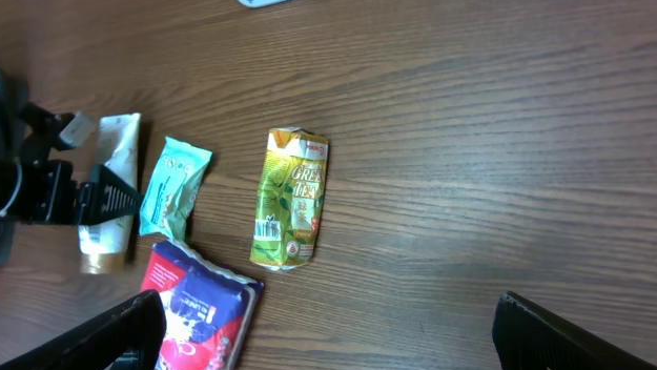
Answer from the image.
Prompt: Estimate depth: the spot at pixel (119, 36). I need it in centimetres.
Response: Roughly 52.3 centimeters

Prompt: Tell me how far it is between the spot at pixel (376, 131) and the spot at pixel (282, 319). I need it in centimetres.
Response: Roughly 22.5 centimeters

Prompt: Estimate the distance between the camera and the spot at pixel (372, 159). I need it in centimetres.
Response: Roughly 34.9 centimeters

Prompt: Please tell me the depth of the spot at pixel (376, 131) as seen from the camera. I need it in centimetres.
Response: Roughly 35.1 centimeters

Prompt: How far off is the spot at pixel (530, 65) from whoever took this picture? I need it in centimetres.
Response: Roughly 30.2 centimeters

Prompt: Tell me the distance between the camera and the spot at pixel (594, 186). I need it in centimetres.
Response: Roughly 27.6 centimeters

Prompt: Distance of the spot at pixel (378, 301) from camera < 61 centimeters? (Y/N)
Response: Y

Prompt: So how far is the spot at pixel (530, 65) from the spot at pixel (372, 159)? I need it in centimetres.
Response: Roughly 16.4 centimeters

